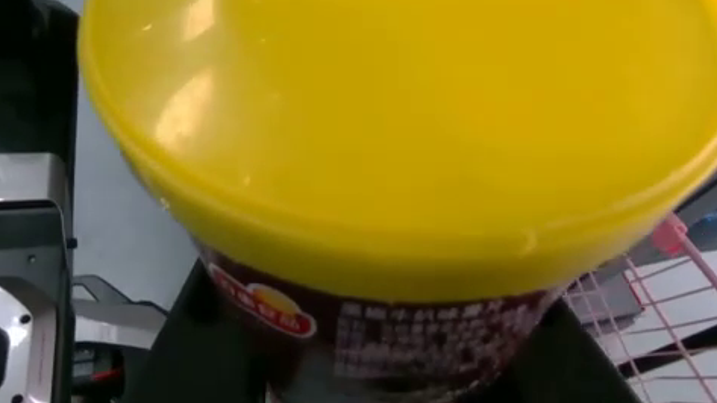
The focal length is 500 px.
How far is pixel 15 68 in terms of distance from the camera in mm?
453

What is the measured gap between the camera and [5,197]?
15.15 inches

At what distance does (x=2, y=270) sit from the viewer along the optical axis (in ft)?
1.248

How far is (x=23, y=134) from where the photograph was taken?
42.2 cm

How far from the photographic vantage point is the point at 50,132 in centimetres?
43.2

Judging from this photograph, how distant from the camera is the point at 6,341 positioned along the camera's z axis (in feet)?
1.148

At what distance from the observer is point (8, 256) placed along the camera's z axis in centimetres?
38.8

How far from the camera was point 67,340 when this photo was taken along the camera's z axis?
37.1 centimetres
